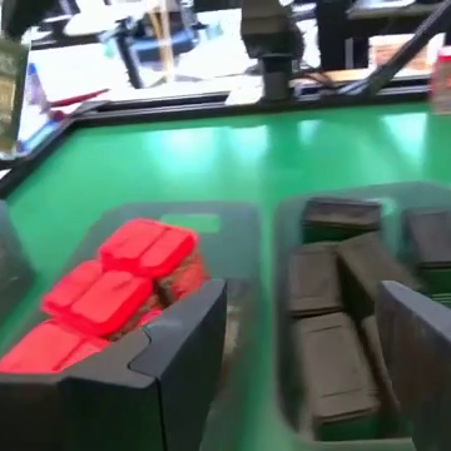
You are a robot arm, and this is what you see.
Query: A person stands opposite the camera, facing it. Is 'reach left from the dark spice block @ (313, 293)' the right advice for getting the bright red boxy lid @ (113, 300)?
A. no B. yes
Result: A
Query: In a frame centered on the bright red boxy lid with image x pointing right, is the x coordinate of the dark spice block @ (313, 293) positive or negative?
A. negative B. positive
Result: B
